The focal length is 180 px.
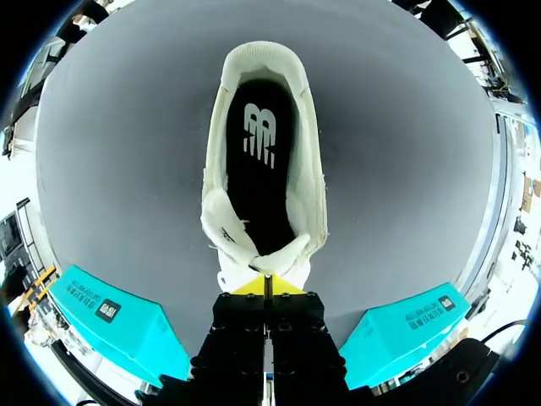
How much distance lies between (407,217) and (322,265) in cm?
16.1

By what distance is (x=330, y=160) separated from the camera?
0.646 ft

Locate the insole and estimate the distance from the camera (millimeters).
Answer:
(263, 161), 163 millimeters

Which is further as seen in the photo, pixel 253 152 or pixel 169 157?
pixel 169 157

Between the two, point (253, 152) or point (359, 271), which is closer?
point (253, 152)

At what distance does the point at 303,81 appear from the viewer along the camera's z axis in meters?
0.082

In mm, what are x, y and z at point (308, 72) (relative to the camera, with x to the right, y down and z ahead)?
(46, -159, 163)

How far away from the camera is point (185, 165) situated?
0.638ft

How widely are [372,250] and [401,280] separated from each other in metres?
0.141

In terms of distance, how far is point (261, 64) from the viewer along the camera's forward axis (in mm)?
75

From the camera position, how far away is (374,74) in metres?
0.159

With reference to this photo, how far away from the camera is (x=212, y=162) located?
0.113 metres

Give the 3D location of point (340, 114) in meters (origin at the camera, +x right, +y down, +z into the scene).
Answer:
(0.084, -0.110, 0.179)

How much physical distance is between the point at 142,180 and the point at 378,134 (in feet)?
1.046

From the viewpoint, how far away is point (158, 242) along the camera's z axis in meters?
0.226

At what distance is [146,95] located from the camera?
16.1 centimetres

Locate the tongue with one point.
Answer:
[279, 255]

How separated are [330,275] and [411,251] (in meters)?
0.171

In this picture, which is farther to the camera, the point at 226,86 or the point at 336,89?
the point at 336,89
